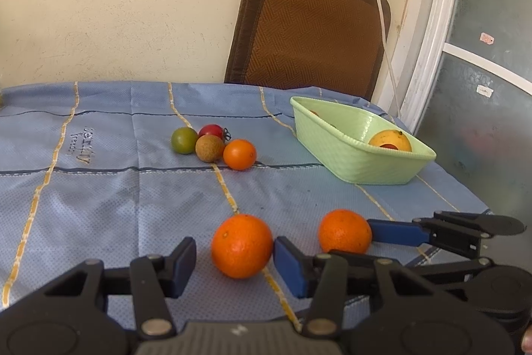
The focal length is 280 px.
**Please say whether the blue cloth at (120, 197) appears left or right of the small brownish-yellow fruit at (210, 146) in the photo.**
left

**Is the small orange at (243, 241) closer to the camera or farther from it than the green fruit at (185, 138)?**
closer

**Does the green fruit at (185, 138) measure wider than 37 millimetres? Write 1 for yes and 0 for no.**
0

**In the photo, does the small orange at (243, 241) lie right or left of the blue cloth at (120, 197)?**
right

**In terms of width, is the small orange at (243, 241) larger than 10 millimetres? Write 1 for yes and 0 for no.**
1

